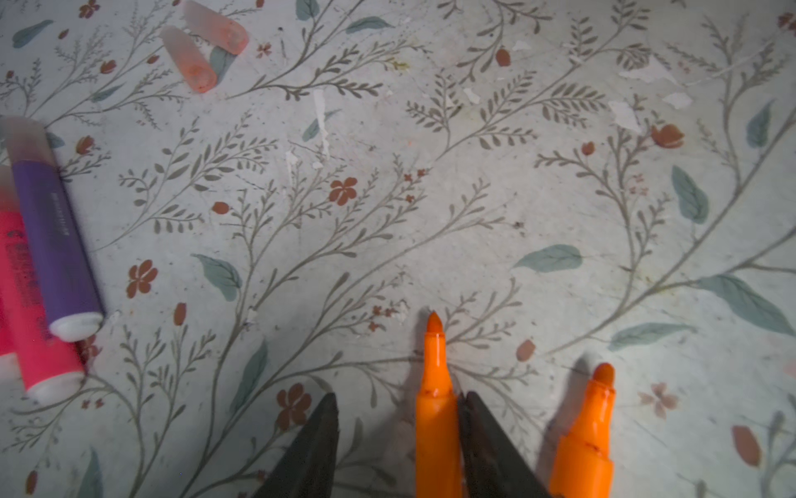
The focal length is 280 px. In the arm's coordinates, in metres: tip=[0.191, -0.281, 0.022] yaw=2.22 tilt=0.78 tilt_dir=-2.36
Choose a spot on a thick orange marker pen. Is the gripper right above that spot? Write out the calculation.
Thick orange marker pen: at (438, 453)
Where the gripper would land: (400, 403)
Error right in the image ≈ 0.014 m
Error up in the image ≈ -0.011 m
Image right, in the arm's axes = (cos(yaw), sin(yaw)) = (cos(2.22), sin(2.22)) = (-0.605, 0.797)
Image up, in the arm's axes = (-sin(yaw), cos(yaw)) = (-0.797, -0.605)
Move = error right · image right + error up · image up = 0.014 · (-0.605, 0.797) + (-0.011) · (-0.797, -0.605) = (0.000, 0.018) m
Target = tip + move = (0.191, -0.281) + (0.000, 0.018) = (0.191, -0.263) m
Length of the move = √(0.000² + 0.018²) = 0.018 m
Lined up (within 0.02 m)? 0.018 < 0.02, so yes
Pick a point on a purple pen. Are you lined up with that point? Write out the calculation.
Purple pen: at (73, 306)
Where the gripper would land: (400, 403)
Error right in the image ≈ -0.140 m
Error up in the image ≈ 0.036 m
Image right, in the arm's axes = (cos(yaw), sin(yaw)) = (cos(2.22), sin(2.22)) = (-0.605, 0.797)
Image up, in the arm's axes = (-sin(yaw), cos(yaw)) = (-0.797, -0.605)
Move = error right · image right + error up · image up = -0.140 · (-0.605, 0.797) + 0.036 · (-0.797, -0.605) = (0.056, -0.133) m
Target = tip + move = (0.191, -0.281) + (0.056, -0.133) = (0.247, -0.414) m
Length of the move = √(0.056² + (-0.133)²) = 0.144 m
Lined up (within 0.02 m)? 0.144 ≥ 0.02, so no
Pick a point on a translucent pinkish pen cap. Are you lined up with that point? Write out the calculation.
Translucent pinkish pen cap: at (217, 28)
Where the gripper would land: (400, 403)
Error right in the image ≈ -0.108 m
Error up in the image ≈ 0.190 m
Image right, in the arm's axes = (cos(yaw), sin(yaw)) = (cos(2.22), sin(2.22)) = (-0.605, 0.797)
Image up, in the arm's axes = (-sin(yaw), cos(yaw)) = (-0.797, -0.605)
Move = error right · image right + error up · image up = -0.108 · (-0.605, 0.797) + 0.190 · (-0.797, -0.605) = (-0.086, -0.201) m
Target = tip + move = (0.191, -0.281) + (-0.086, -0.201) = (0.105, -0.482) m
Length of the move = √((-0.086)² + (-0.201)²) = 0.219 m
Lined up (within 0.02 m)? 0.219 ≥ 0.02, so no
